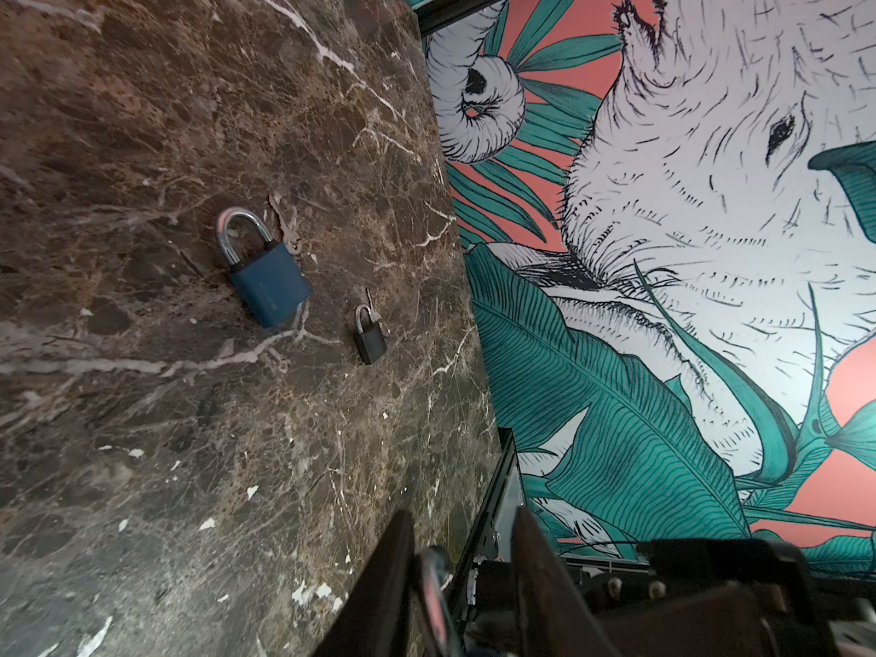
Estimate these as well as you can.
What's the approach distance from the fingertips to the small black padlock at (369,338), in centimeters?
about 23.5cm
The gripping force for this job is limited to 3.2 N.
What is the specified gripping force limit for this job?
3.2 N
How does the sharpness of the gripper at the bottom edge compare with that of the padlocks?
The gripper appears blurred, whereas the padlocks are noticeably sharper.
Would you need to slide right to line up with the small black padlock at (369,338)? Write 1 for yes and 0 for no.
0
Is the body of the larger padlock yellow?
No, it is blue.
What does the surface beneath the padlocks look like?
Brown marble-patterned surface with pale veins.
